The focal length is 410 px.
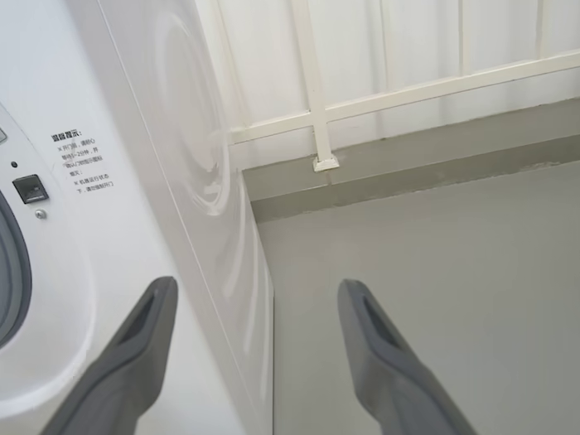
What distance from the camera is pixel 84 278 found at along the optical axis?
0.333m

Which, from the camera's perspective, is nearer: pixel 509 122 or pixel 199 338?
pixel 199 338

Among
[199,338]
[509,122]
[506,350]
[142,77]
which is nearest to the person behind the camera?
[142,77]

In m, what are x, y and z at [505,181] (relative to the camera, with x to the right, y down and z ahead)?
(0.501, -0.086, 0.990)

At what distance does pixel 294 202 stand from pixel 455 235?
379 millimetres

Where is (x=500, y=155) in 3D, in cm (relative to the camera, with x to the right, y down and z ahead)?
(49.6, -14.7, 99.9)

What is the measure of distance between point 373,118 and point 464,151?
0.253 metres

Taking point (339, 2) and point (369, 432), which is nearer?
point (369, 432)

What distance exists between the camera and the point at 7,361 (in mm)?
399

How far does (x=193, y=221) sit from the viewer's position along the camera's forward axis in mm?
385

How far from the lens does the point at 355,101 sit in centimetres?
105.1

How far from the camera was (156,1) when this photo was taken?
0.377 meters

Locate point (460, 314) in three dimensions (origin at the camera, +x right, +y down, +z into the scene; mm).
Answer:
(278, 157, 685)

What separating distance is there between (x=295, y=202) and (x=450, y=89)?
0.475 m

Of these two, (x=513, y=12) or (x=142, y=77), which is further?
(x=513, y=12)

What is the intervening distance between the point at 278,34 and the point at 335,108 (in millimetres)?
230

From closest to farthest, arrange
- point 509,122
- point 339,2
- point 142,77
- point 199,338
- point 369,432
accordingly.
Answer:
point 142,77
point 199,338
point 369,432
point 339,2
point 509,122

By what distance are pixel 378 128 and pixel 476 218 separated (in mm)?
393

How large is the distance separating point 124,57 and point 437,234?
0.744 metres

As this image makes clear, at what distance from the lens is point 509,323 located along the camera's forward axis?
649mm

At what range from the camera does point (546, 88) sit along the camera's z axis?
1.135 meters

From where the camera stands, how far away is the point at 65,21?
0.230m

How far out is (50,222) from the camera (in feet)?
1.041
